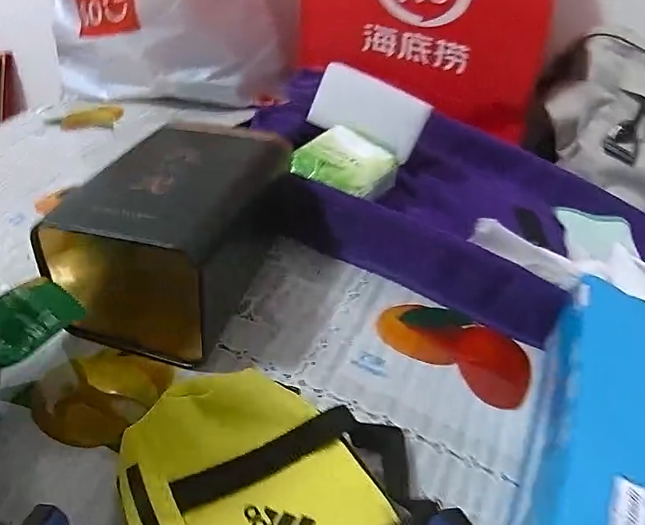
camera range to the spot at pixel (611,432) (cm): 13
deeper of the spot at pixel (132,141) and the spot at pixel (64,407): spot at pixel (132,141)
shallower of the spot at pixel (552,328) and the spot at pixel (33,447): spot at pixel (33,447)
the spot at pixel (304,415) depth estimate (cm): 16
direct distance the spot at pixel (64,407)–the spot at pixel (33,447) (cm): 2
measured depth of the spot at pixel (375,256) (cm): 27
